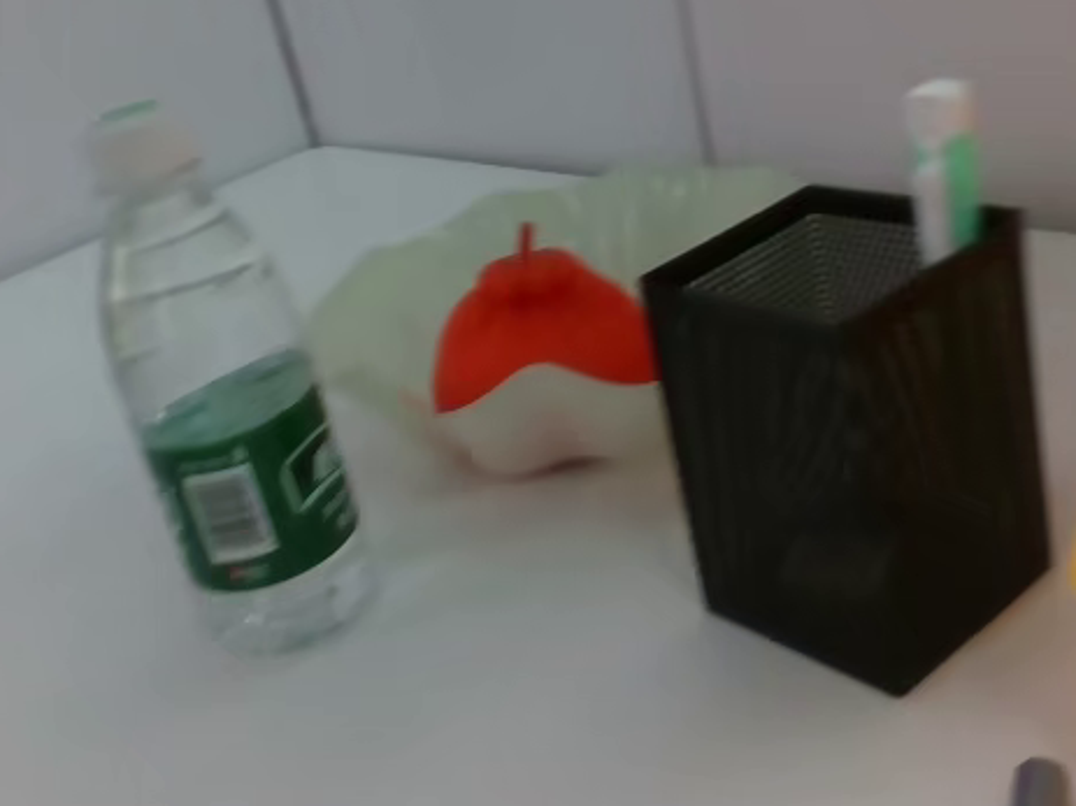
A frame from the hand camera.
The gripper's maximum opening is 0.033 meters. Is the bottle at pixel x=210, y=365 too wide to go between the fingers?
yep

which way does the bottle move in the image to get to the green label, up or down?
down

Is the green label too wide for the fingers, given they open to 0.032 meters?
yep

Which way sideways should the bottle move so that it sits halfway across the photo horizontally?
right

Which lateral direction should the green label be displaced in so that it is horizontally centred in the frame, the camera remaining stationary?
right

